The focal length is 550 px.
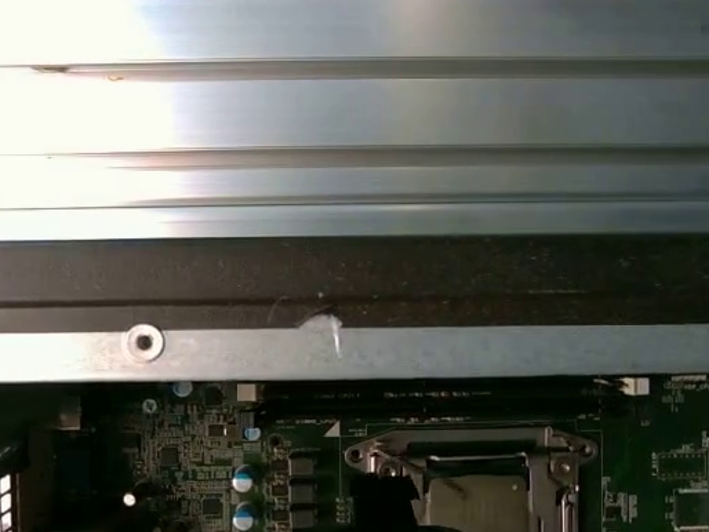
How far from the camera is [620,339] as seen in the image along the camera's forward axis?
72 millimetres

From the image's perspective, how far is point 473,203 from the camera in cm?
24.8

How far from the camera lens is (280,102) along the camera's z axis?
9.66 inches

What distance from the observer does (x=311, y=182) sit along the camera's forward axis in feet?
0.808

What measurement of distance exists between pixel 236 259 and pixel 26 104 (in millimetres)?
229

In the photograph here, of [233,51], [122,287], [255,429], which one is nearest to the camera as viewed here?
[122,287]

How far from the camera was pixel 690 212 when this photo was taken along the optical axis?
9.69 inches

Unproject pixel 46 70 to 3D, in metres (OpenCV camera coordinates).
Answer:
(-0.138, -0.087, 0.243)

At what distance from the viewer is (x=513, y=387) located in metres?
0.218

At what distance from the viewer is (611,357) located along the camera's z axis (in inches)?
2.83

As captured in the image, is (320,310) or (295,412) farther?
(295,412)

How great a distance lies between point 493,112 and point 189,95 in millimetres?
136

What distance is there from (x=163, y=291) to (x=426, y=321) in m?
0.034

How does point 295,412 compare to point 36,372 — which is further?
point 295,412

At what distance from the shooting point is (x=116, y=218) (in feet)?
0.807

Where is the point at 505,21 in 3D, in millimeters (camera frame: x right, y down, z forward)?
(67, -109, 247)

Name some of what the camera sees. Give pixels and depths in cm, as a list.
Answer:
- case wall [348,350]: 7.1 cm

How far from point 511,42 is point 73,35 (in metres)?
0.195
